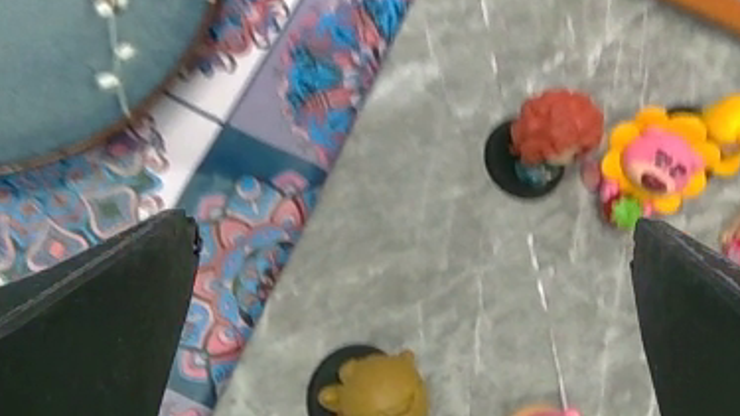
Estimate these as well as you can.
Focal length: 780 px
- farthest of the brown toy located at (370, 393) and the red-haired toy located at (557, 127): the red-haired toy
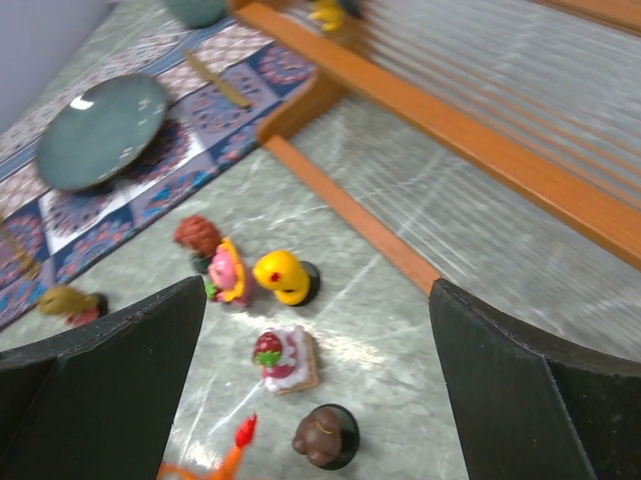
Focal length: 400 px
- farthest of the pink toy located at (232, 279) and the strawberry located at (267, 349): the pink toy
